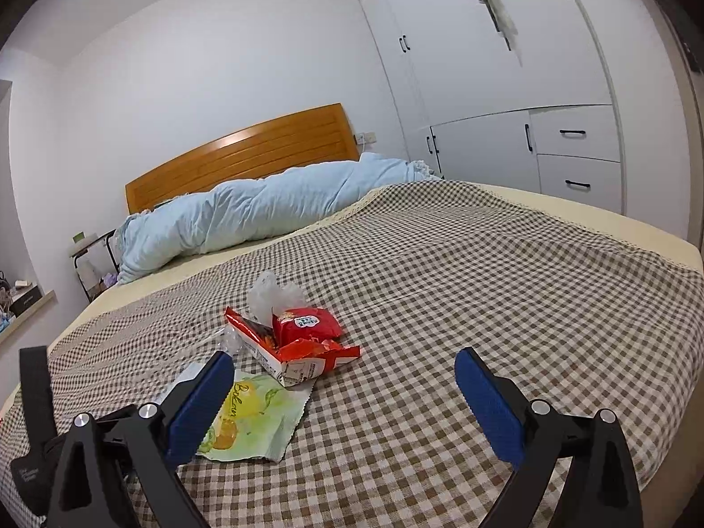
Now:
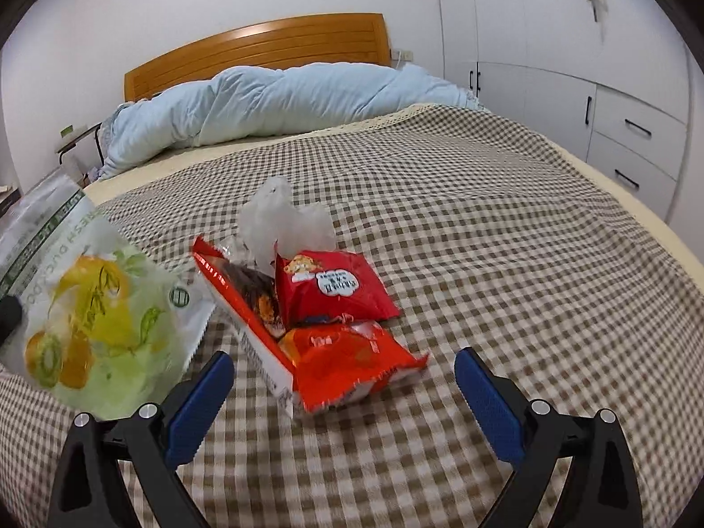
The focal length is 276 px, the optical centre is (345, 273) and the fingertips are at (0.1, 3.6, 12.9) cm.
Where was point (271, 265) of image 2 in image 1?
[270, 322]
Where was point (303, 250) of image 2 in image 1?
[286, 310]
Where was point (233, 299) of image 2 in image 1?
[250, 333]
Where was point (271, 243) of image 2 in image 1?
[269, 310]
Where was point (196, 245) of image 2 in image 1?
[227, 311]
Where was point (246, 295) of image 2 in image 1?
[257, 334]
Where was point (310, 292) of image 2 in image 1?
[291, 327]
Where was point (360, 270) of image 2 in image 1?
[322, 315]
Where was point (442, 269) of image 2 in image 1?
[375, 306]
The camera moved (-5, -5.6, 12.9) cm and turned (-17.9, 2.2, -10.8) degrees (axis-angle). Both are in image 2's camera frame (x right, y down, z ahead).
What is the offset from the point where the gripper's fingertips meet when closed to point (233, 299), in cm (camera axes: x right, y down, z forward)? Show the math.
Same point in image 1: (250, 333)
Lens distortion: small
Without the rotation = (250, 333) rotated by (17.9, -2.2, 10.8) degrees = (237, 227)
Disparity in y = 227 - 299 = -72 px
Pixels from centre = 227 - 273 = -46 px
Depth = (focal length * move down - pixels from centre * move ahead) / disparity = (276 * (-5.6) - (-46) * 12.9) / (-72) = (-1545.6 - (-593.4)) / (-72) = -952.2 / (-72) = 13.2 cm
Right of the camera ≈ -5.7 cm
Down from the camera ≈ 1.4 cm
From the fingertips = (right, down, depth) - fingertips = (-5.7, 1.4, 13.2) - (0.1, 3.6, 12.9) = (-5.8, -2.2, 0.3) cm
Between the fingers? no
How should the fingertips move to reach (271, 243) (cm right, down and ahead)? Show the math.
Same point in image 1: (269, 310)
Lens distortion: small
Without the rotation = (269, 310) rotated by (17.9, -2.2, 10.8) degrees = (259, 207)
Disparity in y = 207 - 243 = -36 px
Pixels from centre = 207 - 273 = -66 px
Depth = (focal length * move down - pixels from centre * move ahead) / disparity = (276 * (-5.6) - (-66) * 12.9) / (-36) = (-1545.6 - (-851.4)) / (-36) = -694.2 / (-36) = 19.3 cm
Right of the camera = (x - centre x) * depth / focal length = (271 - 345) * 19.3 / 276 = -5.2 cm
Down from the camera = (y - centre y) * depth / focal length = (243 - 273) * 19.3 / 276 = -2.1 cm
From the fingertips = (right, down, depth) - fingertips = (-5.2, -2.1, 19.3) - (0.1, 3.6, 12.9) = (-5.3, -5.7, 6.4) cm
Between the fingers? no
